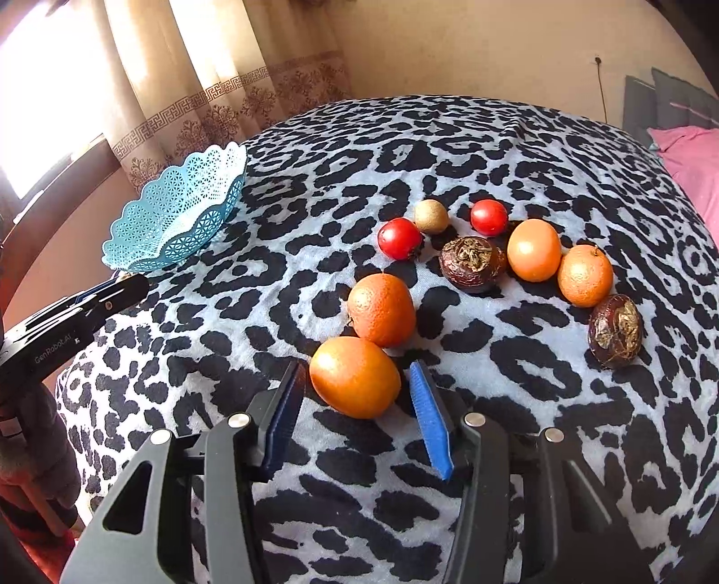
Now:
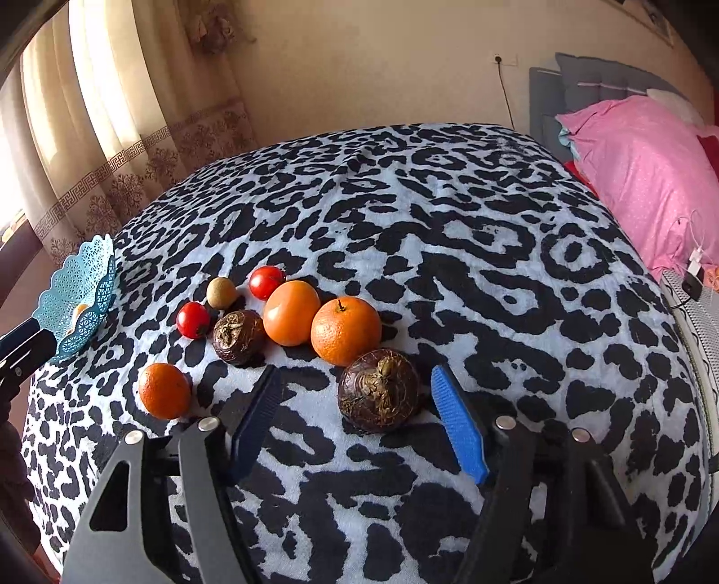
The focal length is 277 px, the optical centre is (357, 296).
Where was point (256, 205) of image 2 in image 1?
[431, 144]
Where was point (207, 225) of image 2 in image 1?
[369, 152]
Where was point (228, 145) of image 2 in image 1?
[323, 96]
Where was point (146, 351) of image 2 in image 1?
[312, 268]
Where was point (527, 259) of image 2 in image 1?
[671, 255]
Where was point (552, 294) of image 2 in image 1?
[687, 287]
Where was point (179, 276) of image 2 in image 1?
[346, 195]
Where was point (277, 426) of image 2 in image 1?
[529, 361]
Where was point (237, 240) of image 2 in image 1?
[419, 171]
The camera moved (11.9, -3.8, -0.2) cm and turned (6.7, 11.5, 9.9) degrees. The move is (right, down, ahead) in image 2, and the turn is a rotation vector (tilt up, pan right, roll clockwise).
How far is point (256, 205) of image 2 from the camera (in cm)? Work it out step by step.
In image 1: (431, 144)
Lens distortion: too large to triangulate
Depth by eye ≈ 30.3 cm
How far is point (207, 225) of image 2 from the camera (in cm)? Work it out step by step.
In image 1: (369, 152)
Lens distortion: too large to triangulate
Depth by eye ≈ 30.7 cm
